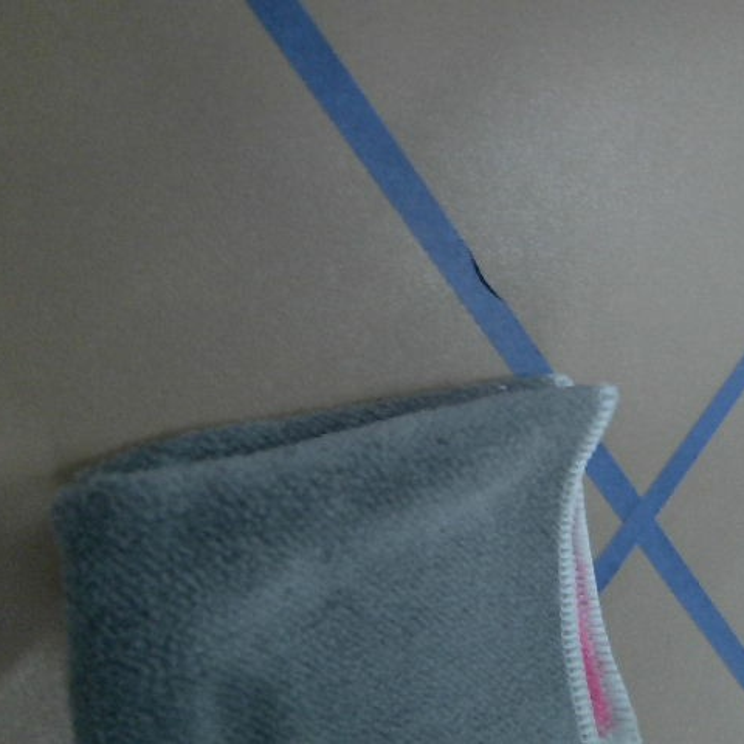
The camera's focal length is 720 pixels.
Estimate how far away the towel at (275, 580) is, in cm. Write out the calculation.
Physical size ≈ 12.8 cm
Endpoints: (67, 594), (589, 560)
Apparent size = √((589 − 67)² + (594 − 560)²) = 523 px
Depth = focal length × physical size ÷ apparent size = 720 × 12.8 ÷ 523 = 17.6 cm
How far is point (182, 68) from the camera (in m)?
0.140
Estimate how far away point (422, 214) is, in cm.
17.2
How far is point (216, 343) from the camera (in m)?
0.149
